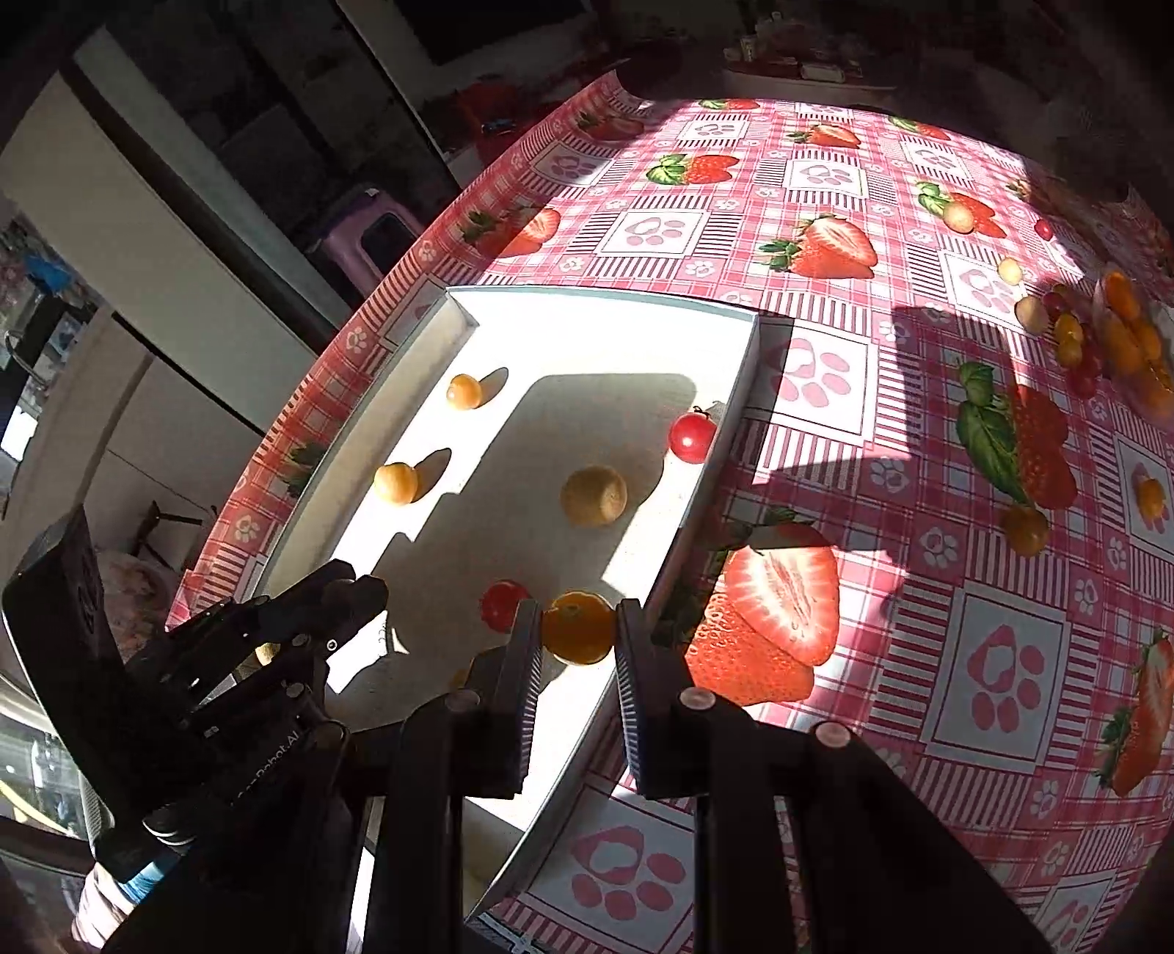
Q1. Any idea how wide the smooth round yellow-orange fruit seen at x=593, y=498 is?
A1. 2.8 cm

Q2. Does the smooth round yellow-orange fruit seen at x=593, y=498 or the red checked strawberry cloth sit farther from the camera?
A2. the red checked strawberry cloth

